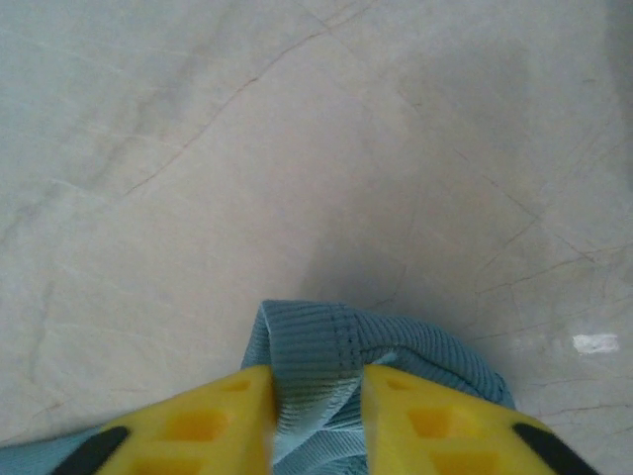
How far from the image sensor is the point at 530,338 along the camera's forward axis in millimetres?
102

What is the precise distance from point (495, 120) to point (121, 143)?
109mm

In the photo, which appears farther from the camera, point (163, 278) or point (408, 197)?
point (163, 278)

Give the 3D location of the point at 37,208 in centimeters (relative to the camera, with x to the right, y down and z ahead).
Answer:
(-10.4, -1.2, 14.6)

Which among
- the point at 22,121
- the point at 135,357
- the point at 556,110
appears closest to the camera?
the point at 556,110

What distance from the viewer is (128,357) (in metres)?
0.157

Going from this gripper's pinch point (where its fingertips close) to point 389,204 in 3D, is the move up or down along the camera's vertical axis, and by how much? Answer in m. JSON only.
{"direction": "up", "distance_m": 0.044}

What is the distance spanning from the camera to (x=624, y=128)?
3.22 inches

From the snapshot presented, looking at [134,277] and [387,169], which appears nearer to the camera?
[387,169]

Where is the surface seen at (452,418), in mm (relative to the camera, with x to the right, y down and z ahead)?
(26, 33, 70)

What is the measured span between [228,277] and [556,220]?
0.094 meters

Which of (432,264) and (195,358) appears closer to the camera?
(432,264)

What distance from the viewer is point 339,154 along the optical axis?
10.3 centimetres

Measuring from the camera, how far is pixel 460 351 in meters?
0.102

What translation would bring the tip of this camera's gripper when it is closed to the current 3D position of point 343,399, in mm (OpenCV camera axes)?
(6, 4, 1)

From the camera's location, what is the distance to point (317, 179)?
0.107 m

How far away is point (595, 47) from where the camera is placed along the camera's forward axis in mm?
79

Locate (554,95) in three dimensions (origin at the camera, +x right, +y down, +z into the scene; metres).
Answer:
(0.053, -0.031, 0.084)

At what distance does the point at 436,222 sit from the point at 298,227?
1.52 inches

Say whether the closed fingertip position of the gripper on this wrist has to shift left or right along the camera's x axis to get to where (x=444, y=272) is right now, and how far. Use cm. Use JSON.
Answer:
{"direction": "right", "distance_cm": 3.4}

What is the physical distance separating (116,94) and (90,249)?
59 mm

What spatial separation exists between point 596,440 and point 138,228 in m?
0.152

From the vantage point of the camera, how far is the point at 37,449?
0.643ft

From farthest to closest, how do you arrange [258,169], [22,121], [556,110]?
[22,121] > [258,169] > [556,110]

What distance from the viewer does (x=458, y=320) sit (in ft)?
0.351

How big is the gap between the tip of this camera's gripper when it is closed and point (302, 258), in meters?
0.038

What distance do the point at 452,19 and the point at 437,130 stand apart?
2.4 cm
